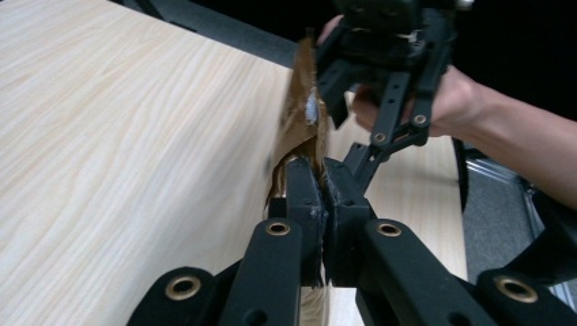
(1) Now find how far point <471, 182> is from point <241, 144>. [cm] Round it. Don't use digits.
Solution: one hundred thirty-five centimetres
(2) Which has the larger distance to the camera, point <140, 201> or point <112, 90>?
Solution: point <112, 90>
(3) Compare the depth of point <471, 182> and point <381, 238>; which is closer to the camera?
Solution: point <381, 238>
(4) distance camera point <272, 243>
[cm] Round it. Don't use digits.
Solution: seven centimetres
